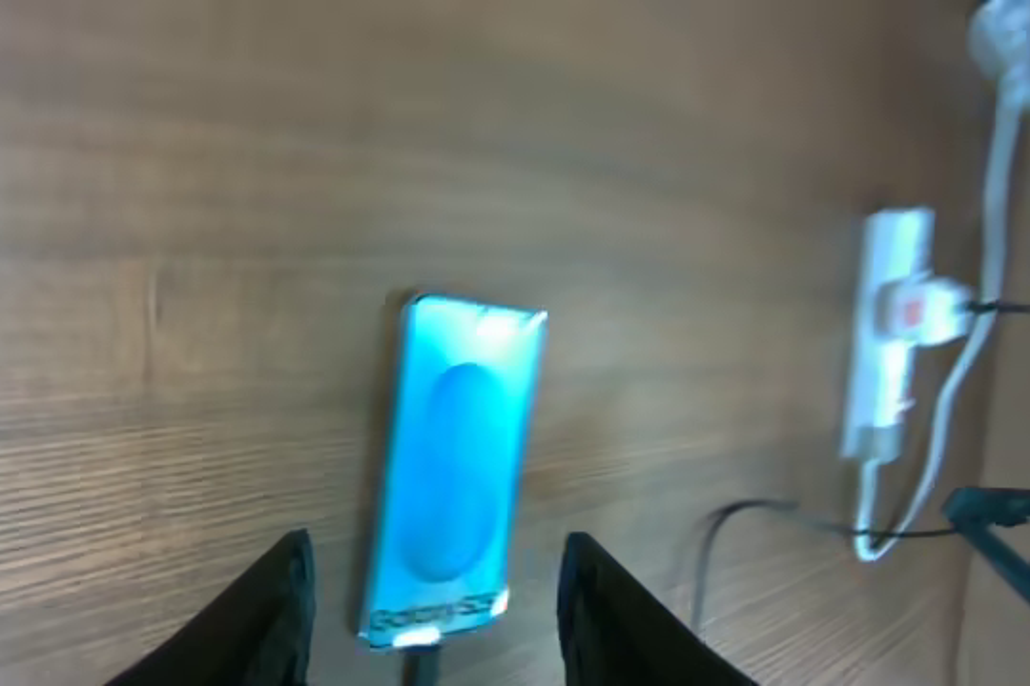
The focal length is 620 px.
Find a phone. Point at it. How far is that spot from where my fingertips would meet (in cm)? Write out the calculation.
Where the fingertips would meet: at (441, 563), depth ≈ 9.5 cm
Phone: at (473, 342), depth ≈ 26.0 cm
Ahead = object depth − fingertip depth = 26.0 − 9.5 = 16.5 cm
Right of the fingertips ≈ 1.2 cm
Down from the fingertips ≈ -3.5 cm
Total distance = √(ahead² + right² + down²) = √(16.5² + 1.2² + (-3.5)²) = 16.9 cm
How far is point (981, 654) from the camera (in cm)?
77.8
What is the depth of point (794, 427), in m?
0.46
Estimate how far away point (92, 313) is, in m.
0.18
